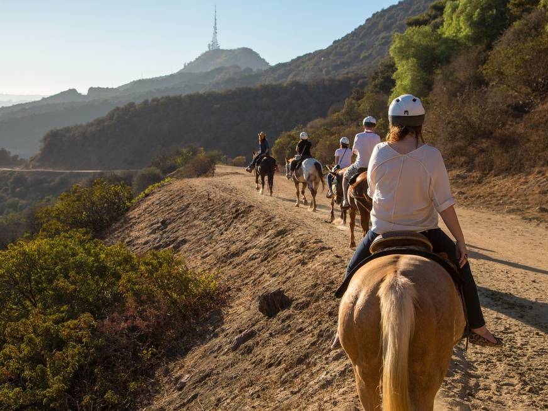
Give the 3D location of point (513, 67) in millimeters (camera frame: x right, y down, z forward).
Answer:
(10093, -5846, 19530)

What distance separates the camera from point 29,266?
39.4 ft

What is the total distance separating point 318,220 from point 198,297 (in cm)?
488

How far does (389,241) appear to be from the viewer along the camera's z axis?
3664mm

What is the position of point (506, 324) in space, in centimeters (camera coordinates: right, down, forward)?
(313, 160, 622)

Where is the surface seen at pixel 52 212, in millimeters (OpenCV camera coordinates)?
(-10605, 347, 22940)

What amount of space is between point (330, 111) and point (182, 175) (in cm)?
3692

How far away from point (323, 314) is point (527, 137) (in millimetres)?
14467

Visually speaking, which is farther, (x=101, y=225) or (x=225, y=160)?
(x=225, y=160)

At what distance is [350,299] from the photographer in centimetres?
325

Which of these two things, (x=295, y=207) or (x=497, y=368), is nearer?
(x=497, y=368)

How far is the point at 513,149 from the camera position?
1763 cm

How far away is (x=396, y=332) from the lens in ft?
9.24

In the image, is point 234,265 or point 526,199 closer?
point 234,265

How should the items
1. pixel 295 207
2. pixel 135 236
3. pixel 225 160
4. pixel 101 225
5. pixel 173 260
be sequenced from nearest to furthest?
pixel 173 260
pixel 295 207
pixel 135 236
pixel 101 225
pixel 225 160

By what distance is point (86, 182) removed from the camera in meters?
62.6

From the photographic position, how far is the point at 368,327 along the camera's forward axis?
10.1ft

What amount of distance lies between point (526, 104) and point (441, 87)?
327 inches

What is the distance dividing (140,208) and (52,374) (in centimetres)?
1677

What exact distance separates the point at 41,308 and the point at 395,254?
9.61 meters

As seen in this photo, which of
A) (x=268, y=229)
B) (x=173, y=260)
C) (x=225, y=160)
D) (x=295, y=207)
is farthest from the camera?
(x=225, y=160)

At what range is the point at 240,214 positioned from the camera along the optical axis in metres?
15.8

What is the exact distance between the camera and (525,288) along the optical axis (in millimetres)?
7743
